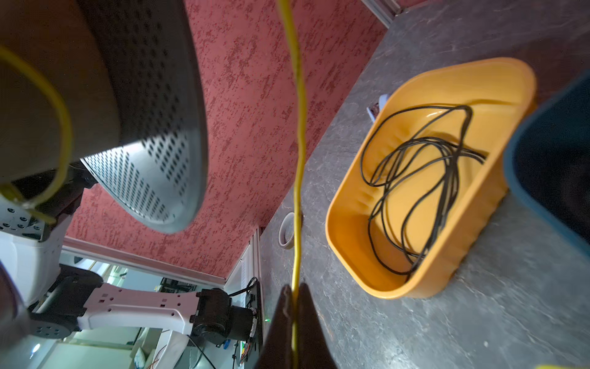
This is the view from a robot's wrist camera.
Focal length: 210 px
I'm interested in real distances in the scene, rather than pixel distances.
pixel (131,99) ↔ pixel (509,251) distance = 29.3 cm
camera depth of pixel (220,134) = 61.4 cm
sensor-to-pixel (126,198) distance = 15.2 cm
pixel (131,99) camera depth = 8.7 cm
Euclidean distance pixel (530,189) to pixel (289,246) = 42.9 cm
